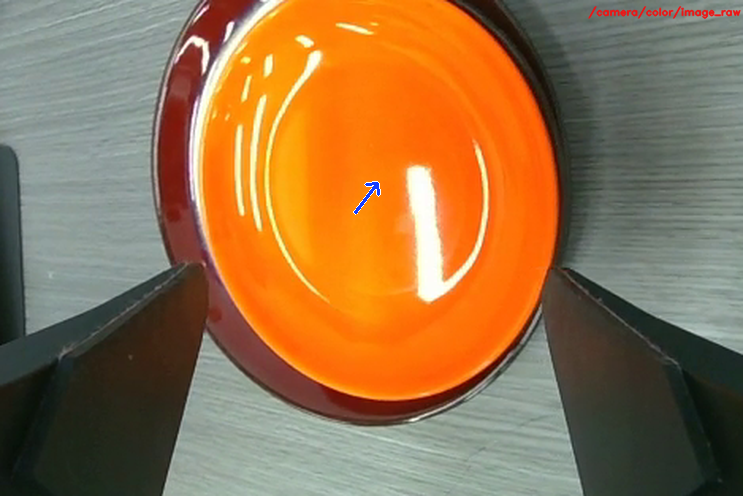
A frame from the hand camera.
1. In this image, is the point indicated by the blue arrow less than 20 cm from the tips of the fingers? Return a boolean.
True
